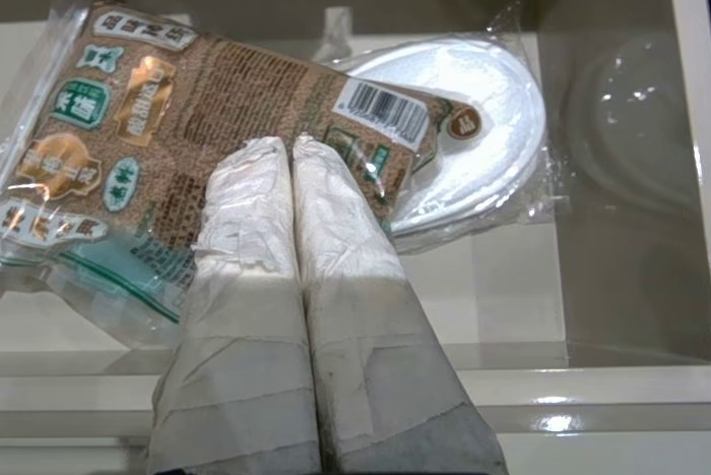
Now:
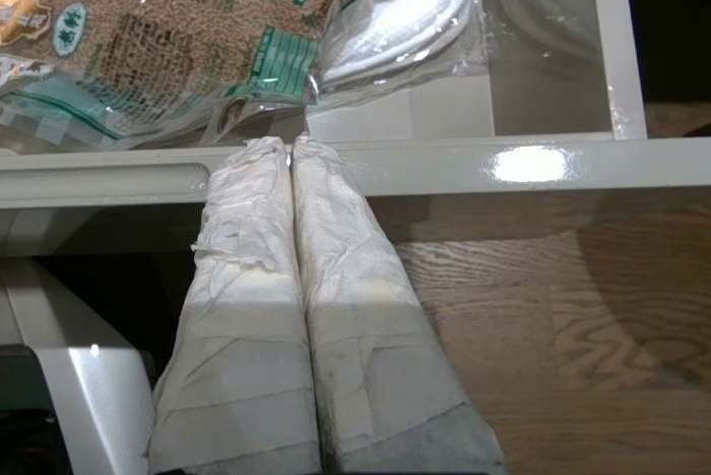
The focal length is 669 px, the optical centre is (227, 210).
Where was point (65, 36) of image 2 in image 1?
[116, 191]
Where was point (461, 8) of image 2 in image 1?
[530, 160]
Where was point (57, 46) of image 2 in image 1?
[108, 201]
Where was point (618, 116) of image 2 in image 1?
out of view
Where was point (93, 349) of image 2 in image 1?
hidden
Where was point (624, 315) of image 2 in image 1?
hidden
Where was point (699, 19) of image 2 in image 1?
out of view
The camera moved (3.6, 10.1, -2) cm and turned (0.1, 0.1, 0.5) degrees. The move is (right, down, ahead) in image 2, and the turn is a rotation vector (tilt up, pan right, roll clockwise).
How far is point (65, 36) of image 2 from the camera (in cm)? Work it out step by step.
Match in image 1: (116, 191)
Lens distortion: small
Corrected for the turn = (116, 191) rotated by (-0.1, -0.1, -0.5) degrees = (115, 193)
Disparity in y = 193 - 36 = 157 px
Pixels from centre = 193 - 210 = -17 px
Depth = (focal length * move down - pixels from centre * move ahead) / disparity = (669 * 10.1 - (-17) * (-2)) / 157 = (6756.9 - 34) / 157 = 6722.9 / 157 = 42.8 cm
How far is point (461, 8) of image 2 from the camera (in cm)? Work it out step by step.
Match in image 1: (530, 160)
Lens distortion: small
Corrected for the turn = (530, 160) rotated by (-0.1, -0.1, -0.5) degrees = (528, 159)
Disparity in y = 159 - 8 = 151 px
Pixels from centre = 159 - 210 = -51 px
Depth = (focal length * move down - pixels from centre * move ahead) / disparity = (669 * 10.1 - (-51) * (-2)) / 151 = (6756.9 - 102) / 151 = 6654.9 / 151 = 44.1 cm
